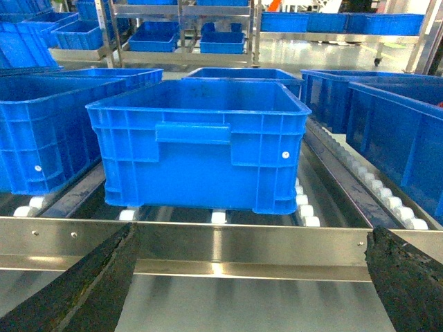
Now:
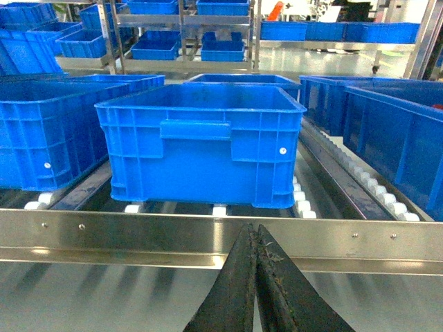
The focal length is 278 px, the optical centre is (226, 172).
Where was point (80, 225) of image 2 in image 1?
[72, 233]
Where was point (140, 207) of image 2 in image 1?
[135, 212]
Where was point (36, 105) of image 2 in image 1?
[24, 105]
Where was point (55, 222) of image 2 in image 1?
[45, 230]
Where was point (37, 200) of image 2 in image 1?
[27, 204]
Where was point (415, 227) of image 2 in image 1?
[422, 236]
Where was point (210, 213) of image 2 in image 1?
[209, 219]
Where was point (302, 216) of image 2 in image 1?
[304, 223]
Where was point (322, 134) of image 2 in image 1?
[324, 131]
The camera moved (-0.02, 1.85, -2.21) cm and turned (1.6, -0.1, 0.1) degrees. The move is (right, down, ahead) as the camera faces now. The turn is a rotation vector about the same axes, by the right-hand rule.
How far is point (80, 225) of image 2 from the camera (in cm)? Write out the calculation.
Same point in image 1: (72, 233)
Lens distortion: small
Corrected for the turn = (72, 233) rotated by (-1.6, 0.1, -0.1) degrees = (72, 241)
Shift in y = 241 - 225 = 16 px
Pixels from centre = 241 - 172 = 69 px
Depth = (focal length × move down - pixels from centre × move ahead) / shift = (278 × 1.85 - 69 × (-2.21)) / 16 = (514.3 - (-152.49)) / 16 = 666.79 / 16 = 41.7 cm
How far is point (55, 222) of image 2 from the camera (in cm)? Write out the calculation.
Same point in image 1: (45, 230)
Lens distortion: small
Corrected for the turn = (45, 230) rotated by (-1.6, 0.1, -0.1) degrees = (45, 238)
Shift in y = 238 - 222 = 16 px
Pixels from centre = 238 - 172 = 66 px
Depth = (focal length × move down - pixels from centre × move ahead) / shift = (278 × 1.85 - 66 × (-2.21)) / 16 = (514.3 - (-145.86)) / 16 = 660.16 / 16 = 41.3 cm
